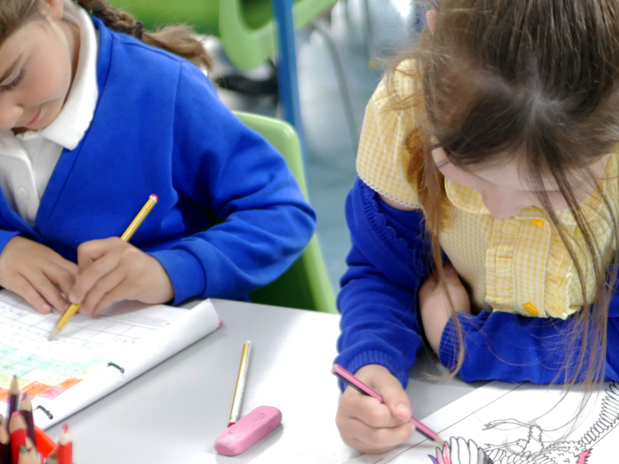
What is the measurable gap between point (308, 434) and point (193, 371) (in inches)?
6.0

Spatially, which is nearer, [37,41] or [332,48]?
[37,41]

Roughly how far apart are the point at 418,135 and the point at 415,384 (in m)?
0.22

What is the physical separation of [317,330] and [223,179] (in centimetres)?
26

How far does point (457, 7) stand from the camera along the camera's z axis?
82 cm

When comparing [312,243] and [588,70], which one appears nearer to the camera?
[588,70]

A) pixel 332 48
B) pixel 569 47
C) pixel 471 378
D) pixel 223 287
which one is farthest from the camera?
pixel 332 48

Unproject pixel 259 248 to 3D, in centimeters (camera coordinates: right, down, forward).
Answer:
(-5, 2, 122)

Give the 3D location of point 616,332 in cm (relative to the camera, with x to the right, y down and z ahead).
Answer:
(26, 9, 96)

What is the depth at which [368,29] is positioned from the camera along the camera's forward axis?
3740 millimetres

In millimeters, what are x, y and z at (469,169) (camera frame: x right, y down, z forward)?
(120, -47, 838)

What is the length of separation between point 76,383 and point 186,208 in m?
0.38

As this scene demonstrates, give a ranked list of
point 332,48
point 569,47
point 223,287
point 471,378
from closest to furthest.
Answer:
point 569,47 → point 471,378 → point 223,287 → point 332,48

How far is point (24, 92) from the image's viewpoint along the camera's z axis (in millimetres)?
1153

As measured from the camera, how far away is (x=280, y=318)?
1116 mm

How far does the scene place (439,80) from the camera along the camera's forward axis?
830 mm

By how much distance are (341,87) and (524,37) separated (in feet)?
8.53

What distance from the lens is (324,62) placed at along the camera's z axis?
3.74 metres

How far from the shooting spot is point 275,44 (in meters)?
2.65

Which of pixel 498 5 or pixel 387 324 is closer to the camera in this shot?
pixel 498 5

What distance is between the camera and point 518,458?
877mm

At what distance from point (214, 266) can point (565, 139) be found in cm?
49

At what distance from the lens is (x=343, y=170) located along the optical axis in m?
2.96
